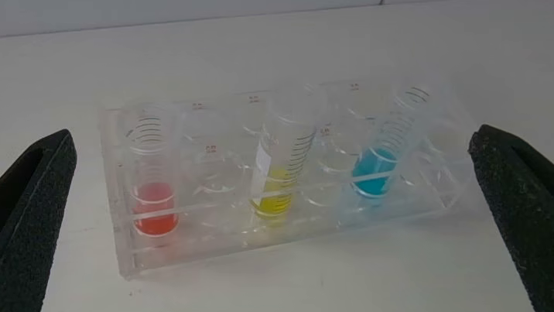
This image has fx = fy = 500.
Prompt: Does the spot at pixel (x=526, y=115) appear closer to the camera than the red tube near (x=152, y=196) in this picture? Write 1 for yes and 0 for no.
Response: 0

